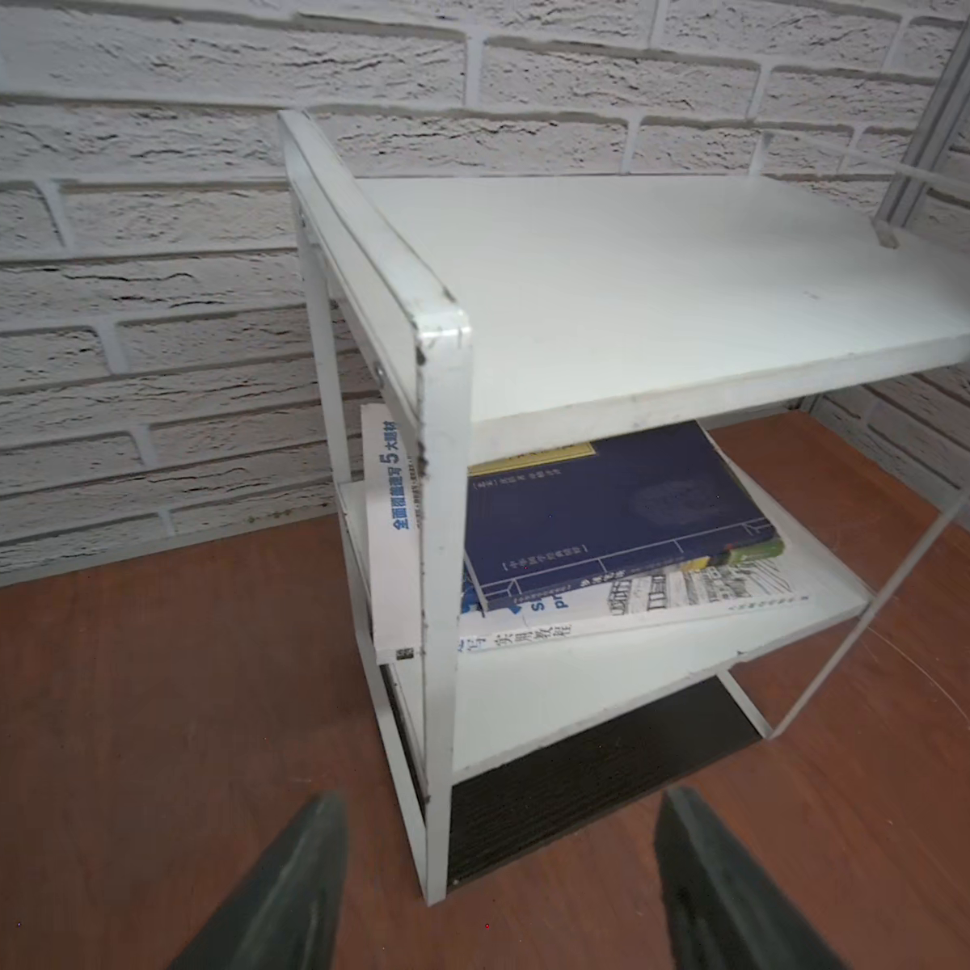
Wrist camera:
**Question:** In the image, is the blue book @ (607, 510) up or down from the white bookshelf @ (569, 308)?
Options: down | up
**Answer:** down

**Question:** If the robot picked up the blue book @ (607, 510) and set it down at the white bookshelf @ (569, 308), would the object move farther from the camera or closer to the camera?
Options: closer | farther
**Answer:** closer

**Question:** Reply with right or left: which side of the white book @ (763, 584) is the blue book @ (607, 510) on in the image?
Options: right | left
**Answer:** left

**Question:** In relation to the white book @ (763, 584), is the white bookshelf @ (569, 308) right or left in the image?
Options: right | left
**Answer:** left

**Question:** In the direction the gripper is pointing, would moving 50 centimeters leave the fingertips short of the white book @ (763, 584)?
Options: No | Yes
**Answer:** No

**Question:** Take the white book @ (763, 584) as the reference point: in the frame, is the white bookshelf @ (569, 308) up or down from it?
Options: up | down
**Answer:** up

